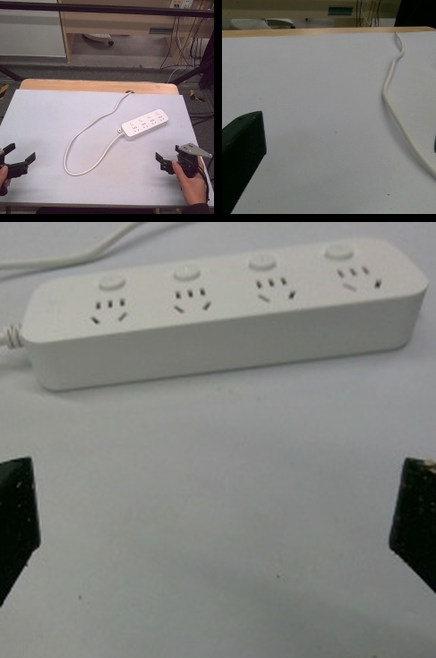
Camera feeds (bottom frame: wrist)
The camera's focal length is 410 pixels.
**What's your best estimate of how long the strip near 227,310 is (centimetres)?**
19.6cm

